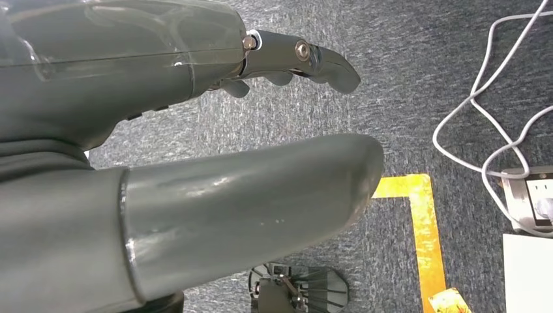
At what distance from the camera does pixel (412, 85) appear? about 64.4 centimetres
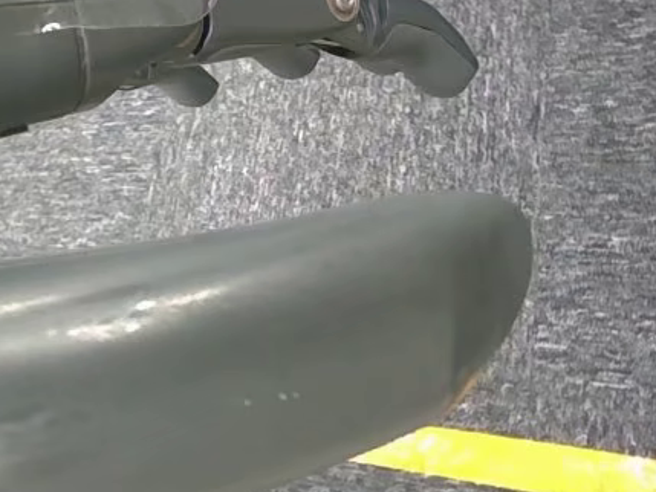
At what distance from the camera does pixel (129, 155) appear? about 89.6 centimetres
